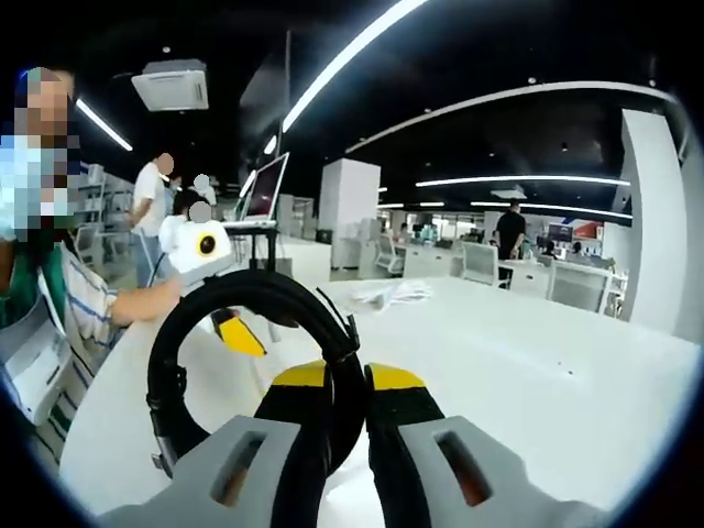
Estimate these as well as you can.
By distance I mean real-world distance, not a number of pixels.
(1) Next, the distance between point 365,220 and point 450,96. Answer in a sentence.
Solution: A straight line from point 365,220 to point 450,96 would be 280cm long.
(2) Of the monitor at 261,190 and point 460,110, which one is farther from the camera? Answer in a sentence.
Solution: Seen from the camera, of point 460,110 and the monitor at 261,190 the further one is point 460,110.
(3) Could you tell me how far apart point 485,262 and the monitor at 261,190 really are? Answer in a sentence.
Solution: The 3D distance between point 485,262 and the monitor at 261,190 comes to 205cm.
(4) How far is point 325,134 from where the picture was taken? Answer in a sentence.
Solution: From the viewpoint of this photo, point 325,134 is 384cm away.
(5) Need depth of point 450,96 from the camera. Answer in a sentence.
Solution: Seen from the camera, point 450,96 lies at a depth of 213cm.
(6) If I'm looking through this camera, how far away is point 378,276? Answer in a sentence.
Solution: The distance from the camera to point 378,276 is 379cm.
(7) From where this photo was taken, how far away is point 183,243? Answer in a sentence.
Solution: The depth of point 183,243 is 21cm.
